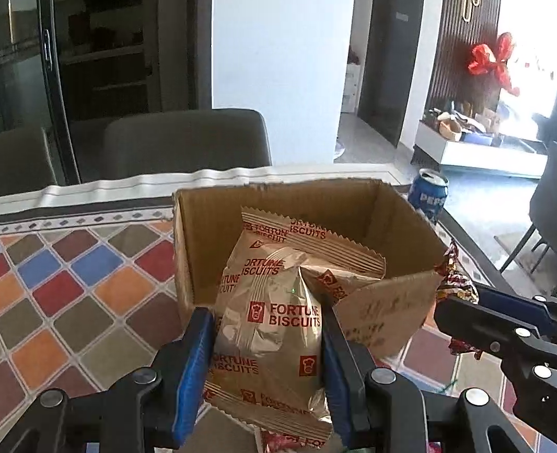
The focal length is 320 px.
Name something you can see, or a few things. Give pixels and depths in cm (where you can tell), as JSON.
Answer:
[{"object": "open cardboard box", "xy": [382, 313], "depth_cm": 25.4}, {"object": "candy", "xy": [455, 282]}]

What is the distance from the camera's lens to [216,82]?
122.5cm

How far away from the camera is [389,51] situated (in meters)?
2.887

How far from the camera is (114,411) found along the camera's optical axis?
62 mm

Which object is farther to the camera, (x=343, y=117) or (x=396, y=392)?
(x=343, y=117)

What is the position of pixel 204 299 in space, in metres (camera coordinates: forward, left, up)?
(0.372, 0.089, -0.088)

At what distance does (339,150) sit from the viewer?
6.529 ft

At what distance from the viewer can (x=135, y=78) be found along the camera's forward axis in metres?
2.718

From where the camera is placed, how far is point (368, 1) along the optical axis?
272.6cm

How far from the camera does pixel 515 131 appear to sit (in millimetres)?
2462

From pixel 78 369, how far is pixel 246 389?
29.5cm

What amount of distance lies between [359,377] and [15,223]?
2.174 feet

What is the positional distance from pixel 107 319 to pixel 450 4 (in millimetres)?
2751

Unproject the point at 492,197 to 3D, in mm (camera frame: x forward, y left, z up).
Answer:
(2216, -1765, 247)

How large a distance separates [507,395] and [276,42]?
4.422ft

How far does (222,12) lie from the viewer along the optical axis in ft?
3.435

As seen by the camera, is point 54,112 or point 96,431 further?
point 54,112
